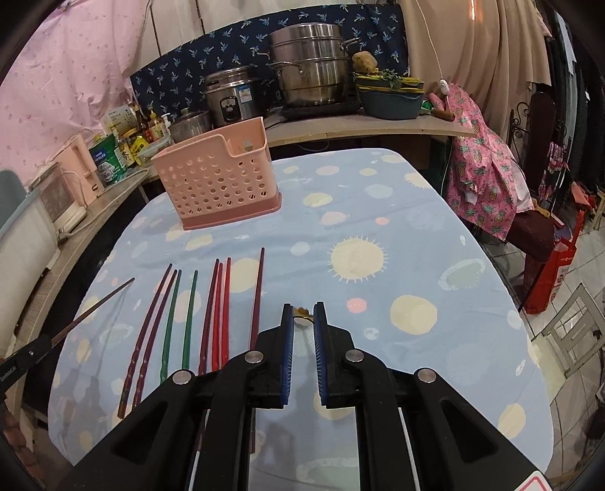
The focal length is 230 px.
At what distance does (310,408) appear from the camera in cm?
16.0

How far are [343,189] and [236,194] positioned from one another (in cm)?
17.6

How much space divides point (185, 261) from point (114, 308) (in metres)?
0.15

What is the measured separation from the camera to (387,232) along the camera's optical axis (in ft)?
0.95

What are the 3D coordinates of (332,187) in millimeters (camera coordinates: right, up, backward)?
(50, 115, -394)

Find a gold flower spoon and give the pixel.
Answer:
[303, 314]

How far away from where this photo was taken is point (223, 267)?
29.6 centimetres

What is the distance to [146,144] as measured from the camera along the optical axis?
0.82m

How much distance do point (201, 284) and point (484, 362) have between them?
32.8cm

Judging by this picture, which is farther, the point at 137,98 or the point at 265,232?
the point at 137,98

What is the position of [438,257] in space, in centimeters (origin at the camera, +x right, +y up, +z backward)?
(15.8, -0.4, -24.5)

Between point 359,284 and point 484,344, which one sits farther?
point 359,284

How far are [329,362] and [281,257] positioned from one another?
0.714 ft

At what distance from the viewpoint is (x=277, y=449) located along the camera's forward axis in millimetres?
136

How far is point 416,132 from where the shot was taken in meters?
0.55

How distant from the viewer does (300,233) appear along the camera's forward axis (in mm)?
316

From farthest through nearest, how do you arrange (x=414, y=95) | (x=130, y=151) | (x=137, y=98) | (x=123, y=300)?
(x=137, y=98), (x=130, y=151), (x=414, y=95), (x=123, y=300)

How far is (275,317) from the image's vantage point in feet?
0.76
